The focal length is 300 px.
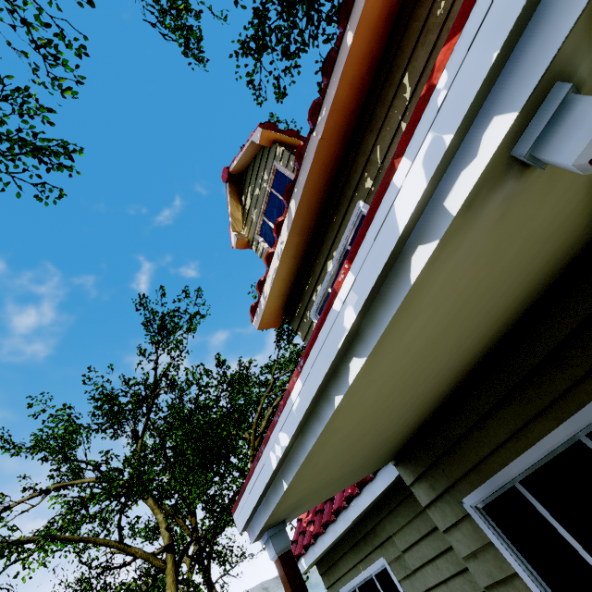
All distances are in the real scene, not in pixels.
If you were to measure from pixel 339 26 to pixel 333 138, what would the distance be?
112cm

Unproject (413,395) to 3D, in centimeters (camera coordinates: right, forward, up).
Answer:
(88, 224, -75)

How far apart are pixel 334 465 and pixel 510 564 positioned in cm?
201

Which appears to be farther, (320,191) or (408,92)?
(320,191)

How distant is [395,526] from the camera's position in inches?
191

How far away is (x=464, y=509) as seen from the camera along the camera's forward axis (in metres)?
3.01

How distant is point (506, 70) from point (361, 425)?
6.35 feet

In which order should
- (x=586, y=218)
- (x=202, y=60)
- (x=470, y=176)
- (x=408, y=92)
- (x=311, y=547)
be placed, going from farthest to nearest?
(x=202, y=60) > (x=311, y=547) > (x=408, y=92) > (x=586, y=218) > (x=470, y=176)

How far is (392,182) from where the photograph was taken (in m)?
1.15

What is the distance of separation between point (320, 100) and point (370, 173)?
1175mm

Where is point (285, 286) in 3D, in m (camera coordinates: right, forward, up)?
(-0.18, 5.13, 0.17)

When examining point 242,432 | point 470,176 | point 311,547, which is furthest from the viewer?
point 242,432

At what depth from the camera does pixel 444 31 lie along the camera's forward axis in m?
2.93

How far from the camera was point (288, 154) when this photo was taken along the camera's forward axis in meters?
5.18

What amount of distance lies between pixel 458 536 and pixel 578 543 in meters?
1.08

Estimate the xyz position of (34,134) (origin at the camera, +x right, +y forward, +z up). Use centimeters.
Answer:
(-739, 838, 457)

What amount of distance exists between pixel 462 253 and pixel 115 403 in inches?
747

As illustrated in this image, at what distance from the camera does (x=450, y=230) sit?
3.51ft

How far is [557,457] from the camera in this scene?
243 centimetres

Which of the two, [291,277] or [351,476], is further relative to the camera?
[291,277]

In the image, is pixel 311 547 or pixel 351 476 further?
pixel 311 547

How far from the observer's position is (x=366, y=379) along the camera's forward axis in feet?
5.11

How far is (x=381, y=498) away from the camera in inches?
198
